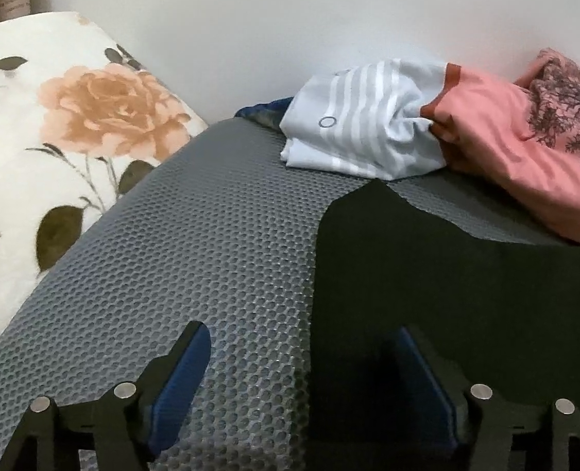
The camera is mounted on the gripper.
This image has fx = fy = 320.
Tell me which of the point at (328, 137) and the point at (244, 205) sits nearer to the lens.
The point at (244, 205).
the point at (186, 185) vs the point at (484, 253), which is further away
The point at (186, 185).
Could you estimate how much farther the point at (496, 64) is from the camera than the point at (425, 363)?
0.183 m.
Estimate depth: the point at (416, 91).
0.239 m.
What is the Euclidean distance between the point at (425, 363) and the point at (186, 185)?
0.212 m.
